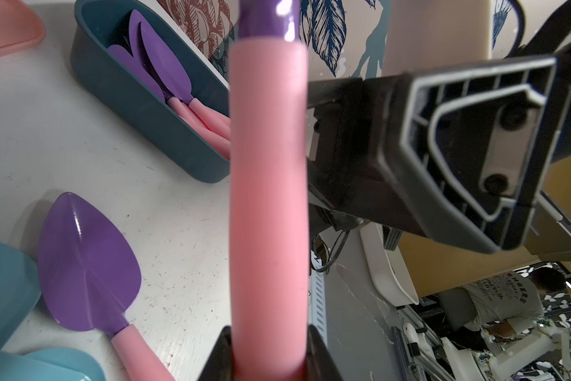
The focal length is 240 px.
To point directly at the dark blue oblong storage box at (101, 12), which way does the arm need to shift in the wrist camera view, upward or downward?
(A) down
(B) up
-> B
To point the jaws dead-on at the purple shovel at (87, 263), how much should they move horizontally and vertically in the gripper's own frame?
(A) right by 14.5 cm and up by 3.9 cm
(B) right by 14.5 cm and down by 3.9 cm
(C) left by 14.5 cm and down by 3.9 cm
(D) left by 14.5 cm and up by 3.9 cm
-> C
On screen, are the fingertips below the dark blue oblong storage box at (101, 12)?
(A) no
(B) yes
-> B
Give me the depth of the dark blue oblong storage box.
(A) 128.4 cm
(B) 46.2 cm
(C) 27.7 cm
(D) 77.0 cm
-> C
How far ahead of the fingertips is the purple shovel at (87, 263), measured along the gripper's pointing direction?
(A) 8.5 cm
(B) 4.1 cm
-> A
